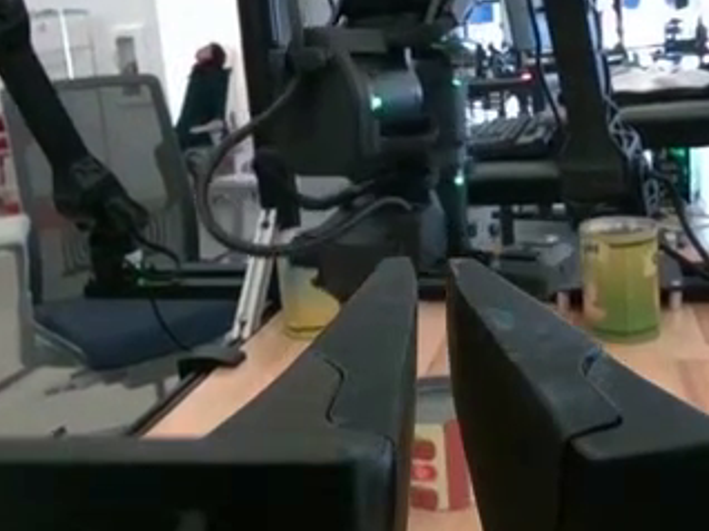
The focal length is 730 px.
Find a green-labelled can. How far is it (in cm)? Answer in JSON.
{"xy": [620, 286], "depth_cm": 62.9}
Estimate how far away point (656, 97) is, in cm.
118.8
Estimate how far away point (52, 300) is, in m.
1.74
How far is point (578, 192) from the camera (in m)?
0.72
